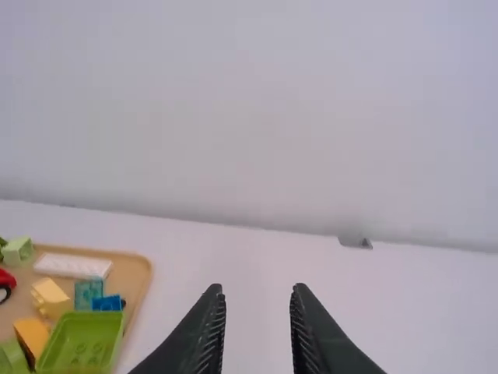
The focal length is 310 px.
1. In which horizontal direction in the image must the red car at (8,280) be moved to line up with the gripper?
right
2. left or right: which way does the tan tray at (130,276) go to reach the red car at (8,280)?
left
